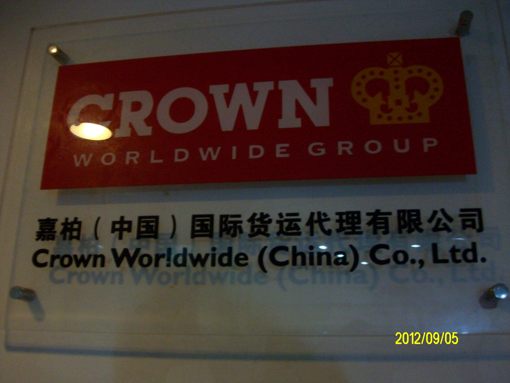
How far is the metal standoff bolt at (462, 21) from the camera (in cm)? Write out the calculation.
Edges: (467, 10), (461, 36)
Physical span ≈ 4.9 cm
Apparent span = sqrt((467 - 461)^2 + (36 - 10)^2) = 27 px
Focal length ≈ 500 px
Depth = focal length * physical span / apparent span = 500 * 4.9 / 27 = 90.7 cm
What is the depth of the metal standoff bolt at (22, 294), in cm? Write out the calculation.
Edges: (9, 291), (36, 296)
Physical span ≈ 4.7 cm
Apparent span = sqrt((36 - 9)^2 + (296 - 291)^2) = 27 px
Depth = focal length * physical span / apparent span = 500 * 4.7 / 27 = 87.0 cm
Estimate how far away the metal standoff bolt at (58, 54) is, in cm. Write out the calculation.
Edges: (49, 45), (67, 63)
Physical span ≈ 5.2 cm
Apparent span = sqrt((67 - 49)^2 + (63 - 45)^2) = 25 px
Depth = focal length * physical span / apparent span = 500 * 5.2 / 25 = 104.0 cm
